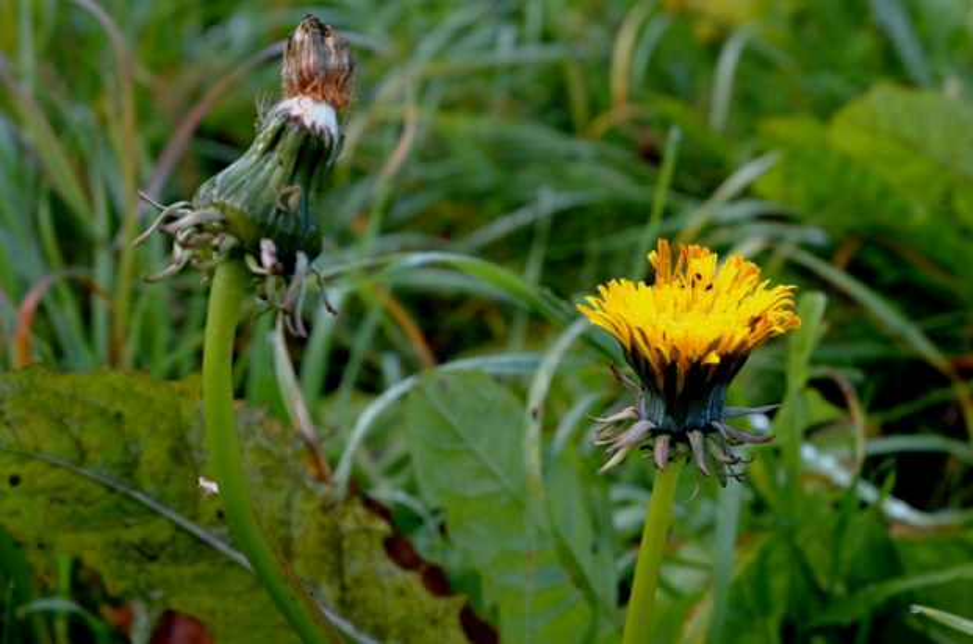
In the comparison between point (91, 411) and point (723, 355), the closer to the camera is point (723, 355).
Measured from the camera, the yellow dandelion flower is 8.0 inches away.
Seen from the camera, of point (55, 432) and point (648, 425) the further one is point (55, 432).
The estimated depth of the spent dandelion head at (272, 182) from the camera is 7.9 inches.
